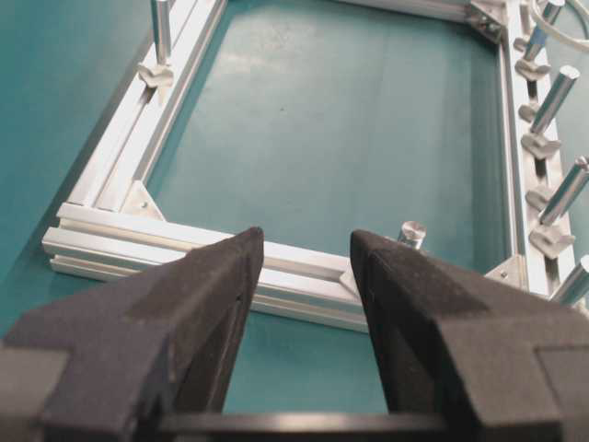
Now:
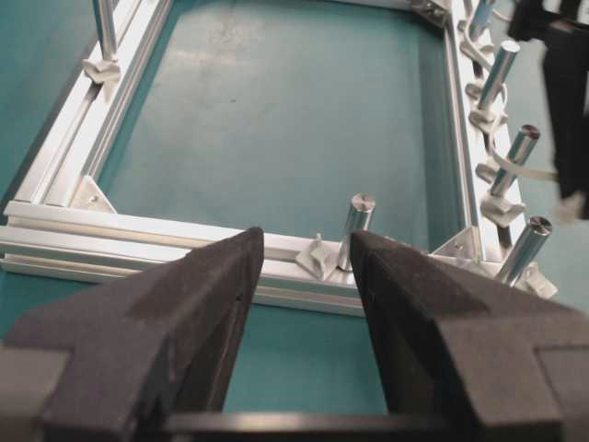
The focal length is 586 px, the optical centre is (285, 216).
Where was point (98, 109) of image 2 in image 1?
[151, 113]
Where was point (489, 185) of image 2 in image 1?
[538, 213]
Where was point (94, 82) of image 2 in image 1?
[148, 86]
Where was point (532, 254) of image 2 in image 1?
[582, 291]
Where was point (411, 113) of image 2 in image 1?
[461, 132]
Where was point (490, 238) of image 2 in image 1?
[537, 269]
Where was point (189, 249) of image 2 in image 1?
hidden
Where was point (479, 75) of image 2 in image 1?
[534, 97]
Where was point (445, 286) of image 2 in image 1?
on the gripper
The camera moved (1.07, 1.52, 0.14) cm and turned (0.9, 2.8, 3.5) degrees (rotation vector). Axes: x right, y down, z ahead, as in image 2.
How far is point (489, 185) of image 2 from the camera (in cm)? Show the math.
Same point in image 1: (538, 213)
Lens distortion: small
Without the rotation = (538, 213) rotated by (-0.9, -2.8, -3.5) degrees = (504, 208)
Disparity in y = 208 − 185 = 23 px
Pixels from centre = 208 − 216 = -8 px
Depth = (focal length × move down − pixels from centre × move ahead) / disparity = (586 × 1.52 − (-8) × 0.14) / 23 = (890.72 − (-1.12)) / 23 = 891.84 / 23 = 38.8 cm
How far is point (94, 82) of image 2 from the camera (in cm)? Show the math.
Same point in image 1: (148, 86)
Lens distortion: small
Without the rotation = (148, 86) rotated by (-0.9, -2.8, -3.5) degrees = (110, 104)
Disparity in y = 104 − 82 = 22 px
Pixels from centre = 104 − 216 = -112 px
Depth = (focal length × move down − pixels from centre × move ahead) / disparity = (586 × 1.52 − (-112) × 0.14) / 22 = (890.72 − (-15.68)) / 22 = 906.4 / 22 = 41.2 cm
